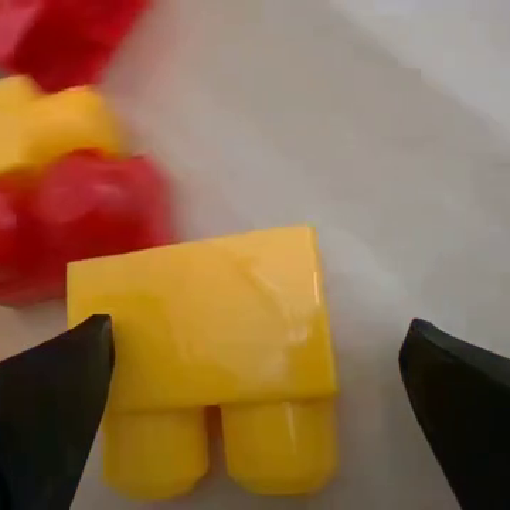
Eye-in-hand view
1. Are my fingertips within 3.4 cm of the yellow block at x=204, y=336? Return a boolean.
true
